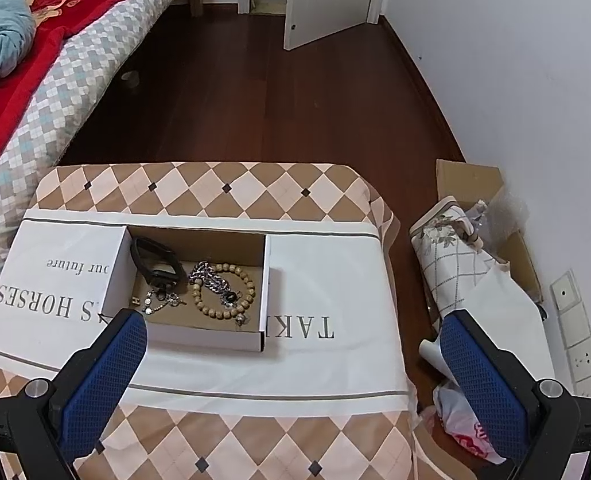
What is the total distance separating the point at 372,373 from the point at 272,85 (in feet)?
4.566

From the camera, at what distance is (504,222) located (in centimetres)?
87.6

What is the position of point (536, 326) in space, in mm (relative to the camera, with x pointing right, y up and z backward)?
(569, -217, -680)

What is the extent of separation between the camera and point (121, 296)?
38.5 cm

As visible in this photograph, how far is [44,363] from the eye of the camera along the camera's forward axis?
351 mm

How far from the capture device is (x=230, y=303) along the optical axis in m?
0.431

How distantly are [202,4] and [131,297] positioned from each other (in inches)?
86.72

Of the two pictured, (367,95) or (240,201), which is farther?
(367,95)

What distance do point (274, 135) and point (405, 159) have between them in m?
0.512

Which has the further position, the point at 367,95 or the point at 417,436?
the point at 367,95

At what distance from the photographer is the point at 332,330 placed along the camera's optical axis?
1.396ft

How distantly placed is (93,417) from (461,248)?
2.852ft

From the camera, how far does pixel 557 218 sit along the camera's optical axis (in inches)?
28.07

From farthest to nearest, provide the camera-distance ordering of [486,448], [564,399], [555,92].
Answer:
[555,92] > [486,448] > [564,399]

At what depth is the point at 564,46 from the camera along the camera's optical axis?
0.597m

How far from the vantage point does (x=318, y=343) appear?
41.4 centimetres

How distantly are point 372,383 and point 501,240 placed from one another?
72.2 centimetres

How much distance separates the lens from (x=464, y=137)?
1187 mm

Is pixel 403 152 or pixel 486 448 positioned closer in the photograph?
pixel 486 448

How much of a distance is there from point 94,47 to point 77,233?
0.640 metres

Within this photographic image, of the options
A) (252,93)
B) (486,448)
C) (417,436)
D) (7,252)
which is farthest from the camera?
(252,93)

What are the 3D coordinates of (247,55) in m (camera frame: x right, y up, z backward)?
(-0.249, 0.939, -1.627)

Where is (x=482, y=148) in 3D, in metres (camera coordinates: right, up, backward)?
(0.645, 0.303, -1.063)
